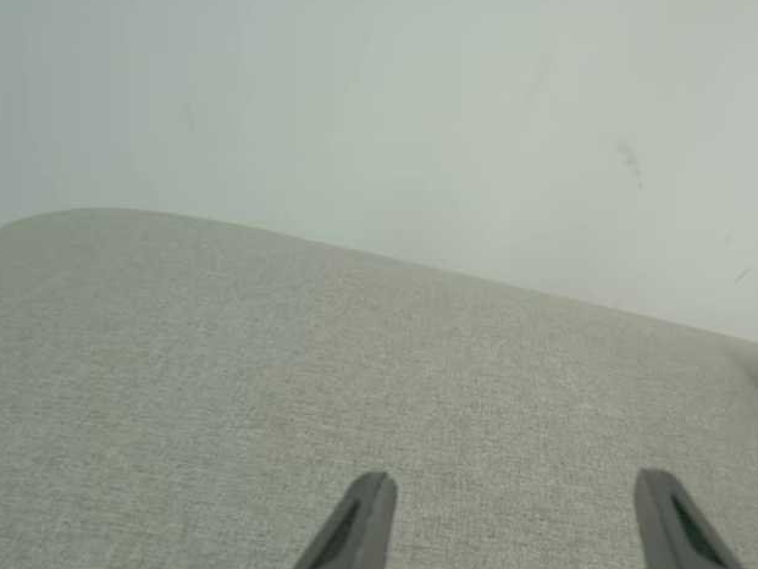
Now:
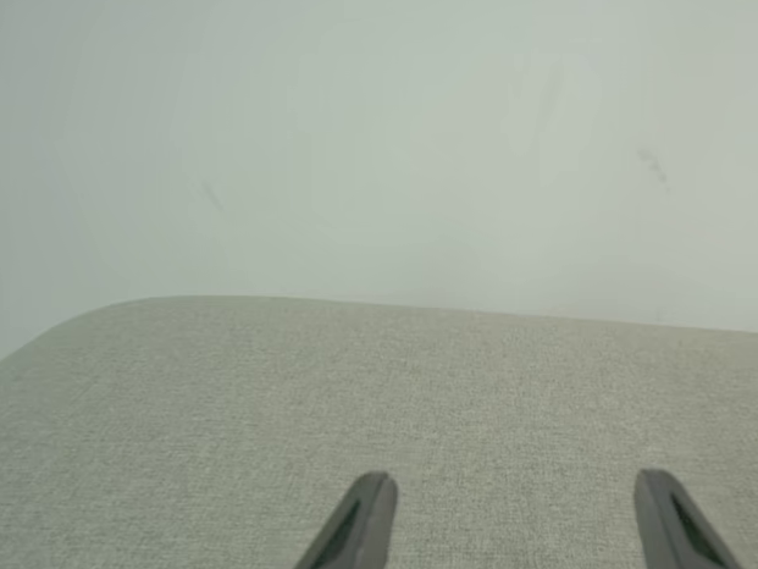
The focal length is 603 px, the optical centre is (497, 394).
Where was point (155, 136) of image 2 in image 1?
[139, 47]
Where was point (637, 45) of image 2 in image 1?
[632, 39]
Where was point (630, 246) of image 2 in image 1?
[598, 234]
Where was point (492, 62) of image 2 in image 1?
[490, 31]
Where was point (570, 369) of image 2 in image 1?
[524, 333]
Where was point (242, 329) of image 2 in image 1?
[207, 249]
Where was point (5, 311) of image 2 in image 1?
out of view
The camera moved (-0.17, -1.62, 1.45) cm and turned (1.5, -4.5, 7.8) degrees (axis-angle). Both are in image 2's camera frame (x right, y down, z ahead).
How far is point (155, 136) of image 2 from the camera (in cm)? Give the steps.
In image 1: (139, 47)
Lens distortion: too large to triangulate
Depth by eye ≈ 55.2 cm
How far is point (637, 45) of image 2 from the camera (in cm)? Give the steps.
In image 1: (632, 39)
Lens distortion: small
Corrected for the turn = (632, 39) rotated by (-1.5, 4.5, -7.8) degrees = (631, 36)
Disparity in y = 36 − 45 = -9 px, too small to triangulate
Depth by eye ≈ 50.7 cm
